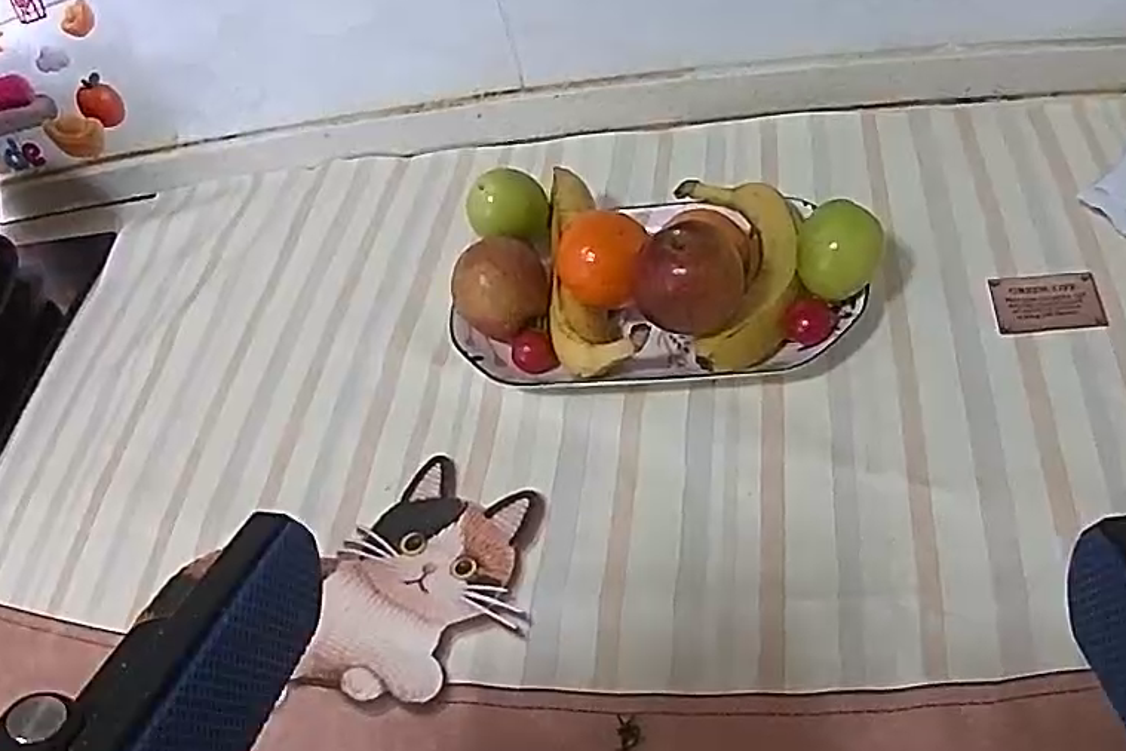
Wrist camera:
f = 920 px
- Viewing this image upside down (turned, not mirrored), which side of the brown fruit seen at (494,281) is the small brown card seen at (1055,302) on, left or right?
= left
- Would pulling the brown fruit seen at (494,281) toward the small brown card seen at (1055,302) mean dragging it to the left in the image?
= no
